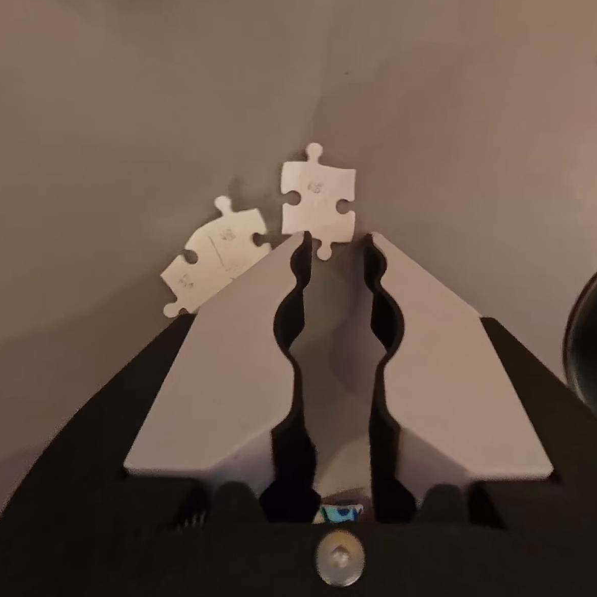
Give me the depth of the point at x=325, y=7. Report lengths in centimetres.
14.1 cm
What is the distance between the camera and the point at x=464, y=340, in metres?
0.085 m
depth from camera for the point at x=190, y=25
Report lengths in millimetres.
150 mm
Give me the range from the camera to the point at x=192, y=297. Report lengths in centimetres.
16.6 cm
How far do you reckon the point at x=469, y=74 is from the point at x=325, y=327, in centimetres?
10.7 cm
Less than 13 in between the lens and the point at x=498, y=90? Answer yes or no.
Yes
